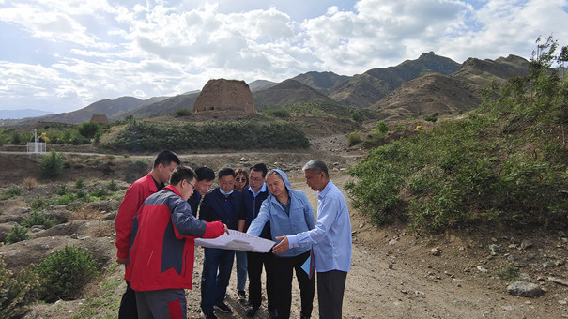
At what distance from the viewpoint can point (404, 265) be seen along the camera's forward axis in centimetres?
556

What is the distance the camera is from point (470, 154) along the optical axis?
233 inches

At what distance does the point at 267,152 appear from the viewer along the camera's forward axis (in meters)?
23.2

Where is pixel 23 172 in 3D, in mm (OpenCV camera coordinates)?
(-13061, 637, 15370)

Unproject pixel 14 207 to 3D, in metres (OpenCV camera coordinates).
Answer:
(-8.65, 1.55, 9.85)

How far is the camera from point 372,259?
5918 mm

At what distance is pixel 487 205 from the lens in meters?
5.65

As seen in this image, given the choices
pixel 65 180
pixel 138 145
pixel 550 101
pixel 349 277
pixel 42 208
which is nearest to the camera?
pixel 349 277

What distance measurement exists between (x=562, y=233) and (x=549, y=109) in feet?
9.02

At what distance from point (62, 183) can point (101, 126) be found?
19.2 metres

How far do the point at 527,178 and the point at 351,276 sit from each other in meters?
3.24

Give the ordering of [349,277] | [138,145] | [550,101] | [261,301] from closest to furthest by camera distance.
[261,301] → [349,277] → [550,101] → [138,145]

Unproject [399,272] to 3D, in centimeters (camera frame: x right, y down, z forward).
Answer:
(195, 191, 530)

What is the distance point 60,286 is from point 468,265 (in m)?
6.14

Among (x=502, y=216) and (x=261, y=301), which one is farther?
(x=502, y=216)

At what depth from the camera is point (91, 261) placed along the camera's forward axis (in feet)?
15.8

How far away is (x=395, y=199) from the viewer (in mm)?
6978

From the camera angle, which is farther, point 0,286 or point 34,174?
point 34,174

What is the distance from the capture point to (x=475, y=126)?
7315mm

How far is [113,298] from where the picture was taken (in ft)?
12.8

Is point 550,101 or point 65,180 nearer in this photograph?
point 550,101

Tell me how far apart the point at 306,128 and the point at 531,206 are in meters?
28.8

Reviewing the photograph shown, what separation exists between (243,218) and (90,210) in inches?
306
